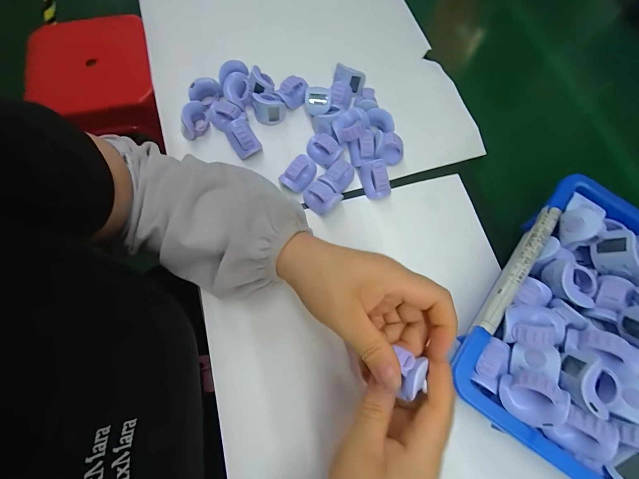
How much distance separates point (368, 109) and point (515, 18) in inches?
60.76

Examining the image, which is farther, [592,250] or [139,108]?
[139,108]

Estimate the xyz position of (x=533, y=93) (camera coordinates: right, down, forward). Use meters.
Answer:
(1.083, -0.739, 1.563)

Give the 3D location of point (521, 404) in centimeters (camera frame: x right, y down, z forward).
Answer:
(14.7, 12.0, 22.4)

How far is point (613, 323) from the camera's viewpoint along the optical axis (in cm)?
24.2

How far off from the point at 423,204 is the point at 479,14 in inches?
60.34

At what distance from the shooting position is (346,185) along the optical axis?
0.35m

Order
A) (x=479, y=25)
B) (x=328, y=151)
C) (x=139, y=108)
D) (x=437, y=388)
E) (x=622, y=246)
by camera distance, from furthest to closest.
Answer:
(x=479, y=25) → (x=139, y=108) → (x=328, y=151) → (x=622, y=246) → (x=437, y=388)

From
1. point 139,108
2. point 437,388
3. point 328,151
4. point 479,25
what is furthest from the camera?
point 479,25

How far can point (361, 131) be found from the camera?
340 mm

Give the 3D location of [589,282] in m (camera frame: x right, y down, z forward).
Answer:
(0.223, 0.035, 0.255)

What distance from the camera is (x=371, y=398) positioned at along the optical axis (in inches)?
8.26

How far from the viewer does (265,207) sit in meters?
0.24

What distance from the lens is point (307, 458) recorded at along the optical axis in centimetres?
27.5

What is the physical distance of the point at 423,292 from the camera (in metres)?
0.20

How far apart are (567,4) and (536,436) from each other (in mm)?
1759

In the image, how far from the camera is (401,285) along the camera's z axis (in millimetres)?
201

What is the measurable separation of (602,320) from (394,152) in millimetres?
240

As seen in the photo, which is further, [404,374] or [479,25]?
[479,25]

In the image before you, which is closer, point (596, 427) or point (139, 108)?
point (596, 427)

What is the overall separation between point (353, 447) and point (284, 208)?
172 mm

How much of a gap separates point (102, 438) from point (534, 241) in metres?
0.35

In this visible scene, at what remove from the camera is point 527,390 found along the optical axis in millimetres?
224
